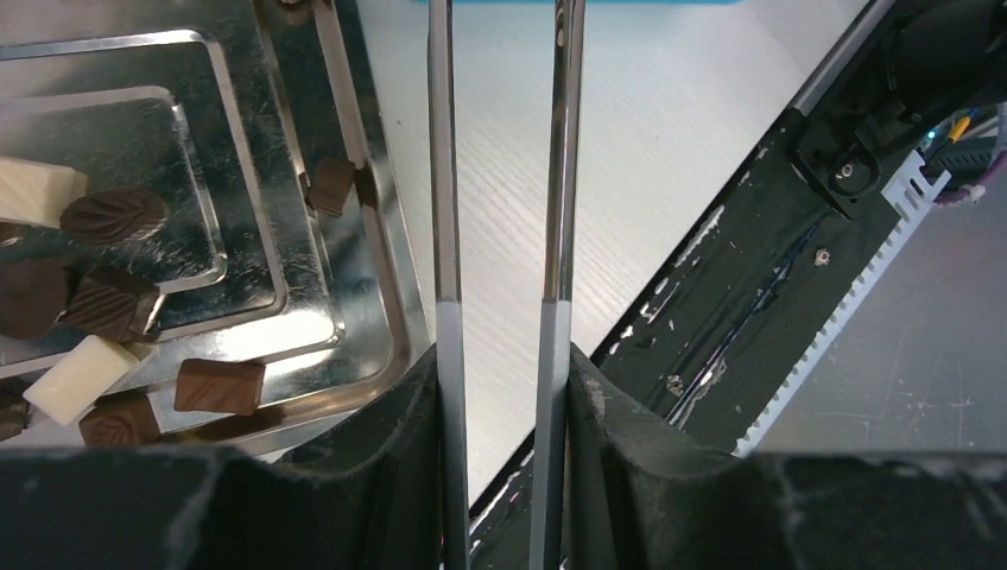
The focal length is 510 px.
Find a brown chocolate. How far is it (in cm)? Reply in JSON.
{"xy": [219, 386], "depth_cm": 23.1}
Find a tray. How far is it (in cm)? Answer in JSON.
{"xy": [194, 100], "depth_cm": 22.8}
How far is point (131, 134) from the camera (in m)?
0.223
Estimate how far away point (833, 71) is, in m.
0.317
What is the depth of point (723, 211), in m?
0.308
